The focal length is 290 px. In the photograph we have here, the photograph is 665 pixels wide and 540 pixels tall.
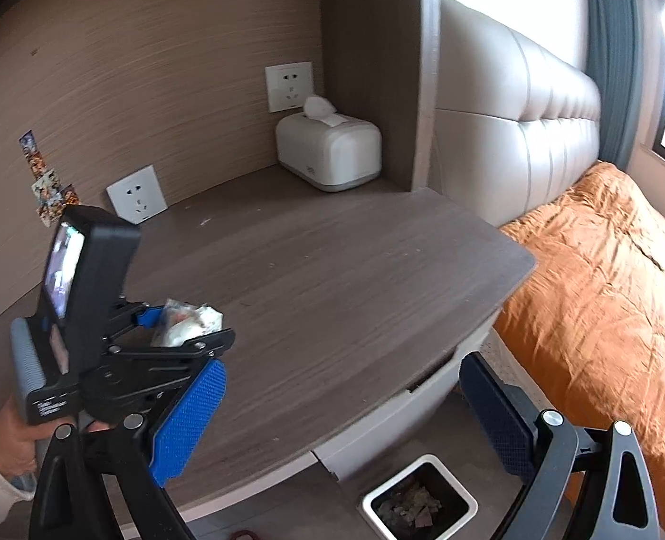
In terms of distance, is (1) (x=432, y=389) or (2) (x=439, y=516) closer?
(1) (x=432, y=389)

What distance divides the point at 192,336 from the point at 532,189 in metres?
0.869

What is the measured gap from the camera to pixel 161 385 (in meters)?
0.130

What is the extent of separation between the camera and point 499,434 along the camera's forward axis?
0.233 feet

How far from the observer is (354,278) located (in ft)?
0.946

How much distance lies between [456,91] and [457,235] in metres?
0.353

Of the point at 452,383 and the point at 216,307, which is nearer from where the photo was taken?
the point at 216,307

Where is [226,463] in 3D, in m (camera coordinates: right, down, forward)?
(-0.076, 0.135, 0.162)

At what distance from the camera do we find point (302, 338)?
24.0cm

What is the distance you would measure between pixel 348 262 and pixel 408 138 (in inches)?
7.92

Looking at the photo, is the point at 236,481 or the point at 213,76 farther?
the point at 213,76

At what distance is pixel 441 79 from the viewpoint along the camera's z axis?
0.460m

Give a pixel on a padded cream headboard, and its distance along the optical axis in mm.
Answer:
(514, 124), 534 mm

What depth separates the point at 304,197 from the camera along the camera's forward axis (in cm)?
41.1

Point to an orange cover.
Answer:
(628, 309)

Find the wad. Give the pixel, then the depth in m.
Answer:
[188,324], 0.201 m

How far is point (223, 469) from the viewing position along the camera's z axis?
0.159m

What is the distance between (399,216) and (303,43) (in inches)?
13.76

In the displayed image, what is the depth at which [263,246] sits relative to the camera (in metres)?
0.334

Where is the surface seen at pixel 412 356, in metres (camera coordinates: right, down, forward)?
(0.064, 0.070, 0.221)
